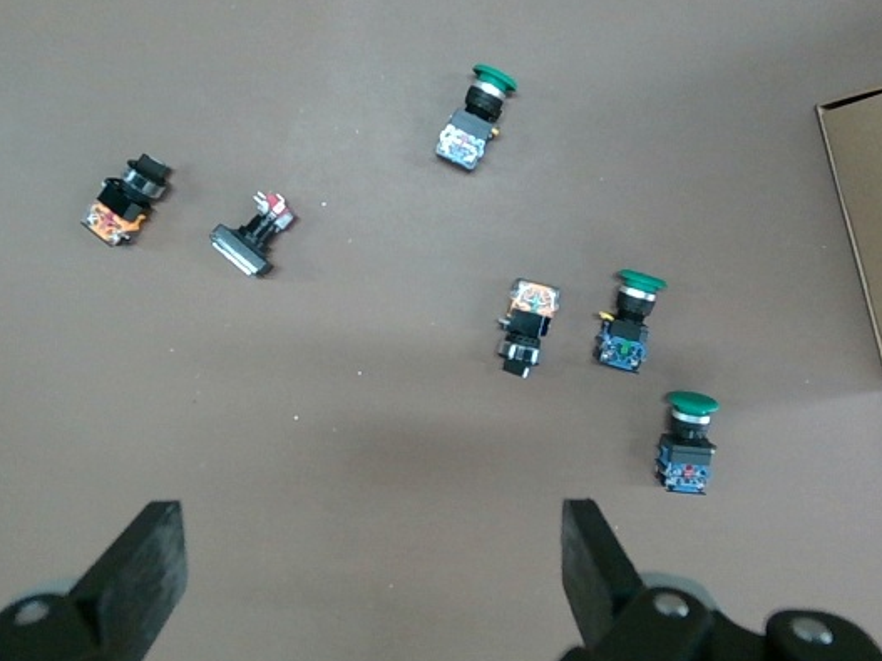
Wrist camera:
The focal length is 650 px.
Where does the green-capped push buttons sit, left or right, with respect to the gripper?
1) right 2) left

1

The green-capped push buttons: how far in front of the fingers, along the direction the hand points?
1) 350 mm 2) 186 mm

1

